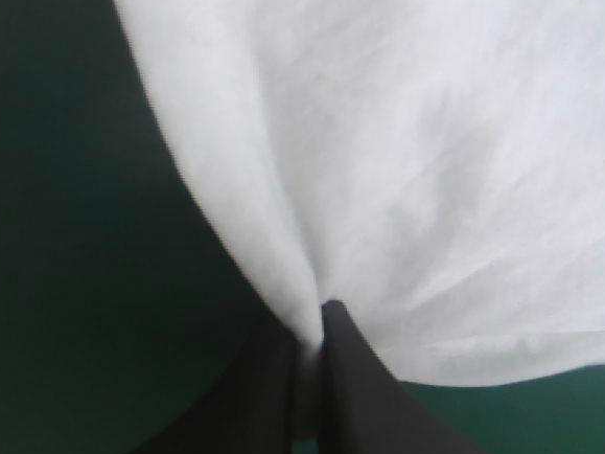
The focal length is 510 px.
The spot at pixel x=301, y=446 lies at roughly 0.127 m from the camera.
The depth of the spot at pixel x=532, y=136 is 0.099 m.
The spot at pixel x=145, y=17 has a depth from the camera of 0.085 m.
